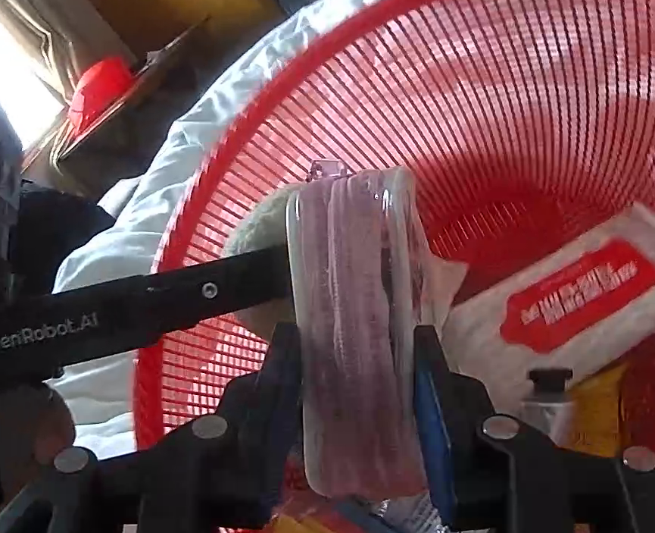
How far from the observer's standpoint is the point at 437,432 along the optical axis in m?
0.087

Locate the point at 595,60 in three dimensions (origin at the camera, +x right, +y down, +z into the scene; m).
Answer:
(0.130, -0.097, 0.182)

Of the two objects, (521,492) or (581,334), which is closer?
(521,492)

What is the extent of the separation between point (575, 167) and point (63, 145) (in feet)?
7.364

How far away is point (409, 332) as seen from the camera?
12.1cm

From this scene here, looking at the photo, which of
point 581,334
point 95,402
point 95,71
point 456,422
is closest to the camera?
point 456,422

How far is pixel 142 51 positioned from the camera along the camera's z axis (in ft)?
7.737

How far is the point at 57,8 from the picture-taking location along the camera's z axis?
1906mm

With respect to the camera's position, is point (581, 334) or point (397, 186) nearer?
point (397, 186)

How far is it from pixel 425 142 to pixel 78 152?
218.2 centimetres

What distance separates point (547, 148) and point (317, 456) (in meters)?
0.205

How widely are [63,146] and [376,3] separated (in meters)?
2.153

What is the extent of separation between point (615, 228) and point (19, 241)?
1.569 metres

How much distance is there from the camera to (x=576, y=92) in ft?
0.663

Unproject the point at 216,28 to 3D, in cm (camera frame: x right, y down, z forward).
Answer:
(-59.5, -121.8, 214.7)

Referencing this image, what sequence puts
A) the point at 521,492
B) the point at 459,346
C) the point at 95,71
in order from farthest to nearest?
the point at 95,71
the point at 459,346
the point at 521,492

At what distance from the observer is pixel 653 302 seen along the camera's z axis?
0.535ft

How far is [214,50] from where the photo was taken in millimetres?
2000

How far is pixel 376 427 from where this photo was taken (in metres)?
0.122

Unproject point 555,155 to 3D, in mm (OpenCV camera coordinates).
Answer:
(128, -61, 234)

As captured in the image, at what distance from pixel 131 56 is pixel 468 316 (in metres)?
2.741

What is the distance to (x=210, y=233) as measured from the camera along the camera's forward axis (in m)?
0.262

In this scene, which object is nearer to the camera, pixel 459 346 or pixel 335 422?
pixel 335 422
